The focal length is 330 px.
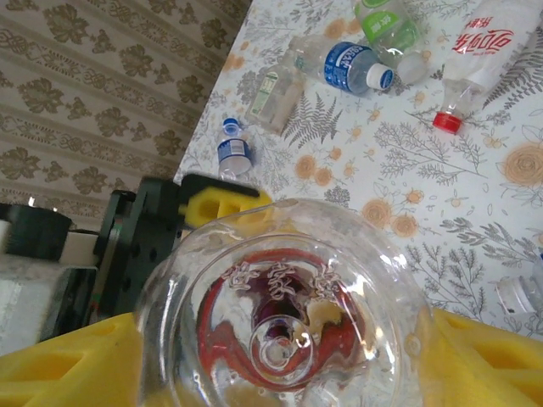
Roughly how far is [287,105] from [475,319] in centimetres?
41.5

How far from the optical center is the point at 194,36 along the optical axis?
756mm

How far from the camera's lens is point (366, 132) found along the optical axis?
18.74 inches

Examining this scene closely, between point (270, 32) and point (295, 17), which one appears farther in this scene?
point (270, 32)

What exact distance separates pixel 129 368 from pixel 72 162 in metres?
0.744

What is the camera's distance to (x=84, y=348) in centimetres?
7.1

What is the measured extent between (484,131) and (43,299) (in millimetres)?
430

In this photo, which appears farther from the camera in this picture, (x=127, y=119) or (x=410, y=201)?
(x=127, y=119)

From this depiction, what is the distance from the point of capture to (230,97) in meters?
0.713

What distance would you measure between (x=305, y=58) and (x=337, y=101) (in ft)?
0.275

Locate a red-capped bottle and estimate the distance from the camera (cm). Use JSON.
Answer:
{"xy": [479, 51], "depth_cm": 35.3}

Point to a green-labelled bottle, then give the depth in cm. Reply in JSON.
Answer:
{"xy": [386, 24], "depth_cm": 42.2}

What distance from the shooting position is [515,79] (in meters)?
0.364

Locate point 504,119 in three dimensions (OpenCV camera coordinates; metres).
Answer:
(0.256, -0.093, 0.364)

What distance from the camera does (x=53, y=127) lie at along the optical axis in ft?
2.149

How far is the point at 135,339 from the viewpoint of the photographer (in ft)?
0.281

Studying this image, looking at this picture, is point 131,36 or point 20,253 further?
point 131,36

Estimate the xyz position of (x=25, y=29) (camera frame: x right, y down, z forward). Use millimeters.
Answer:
(-432, -303, 571)

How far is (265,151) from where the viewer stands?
23.88 inches
